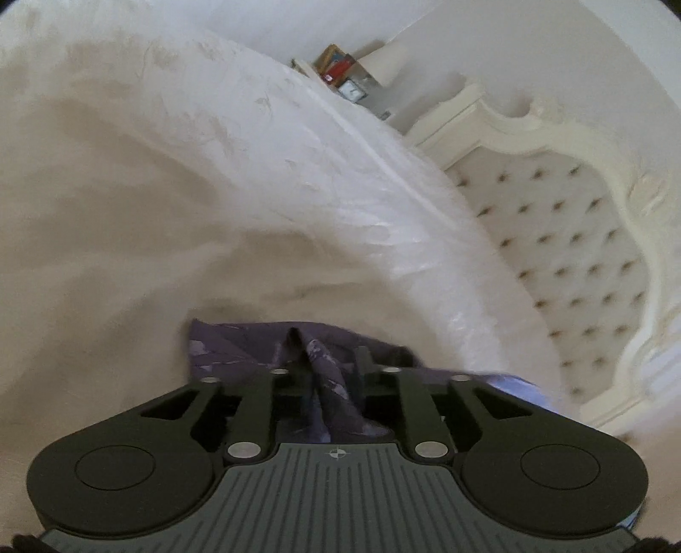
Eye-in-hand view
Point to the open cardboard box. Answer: open cardboard box not found
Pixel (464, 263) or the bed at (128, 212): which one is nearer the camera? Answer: the bed at (128, 212)
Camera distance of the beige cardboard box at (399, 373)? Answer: not in this picture
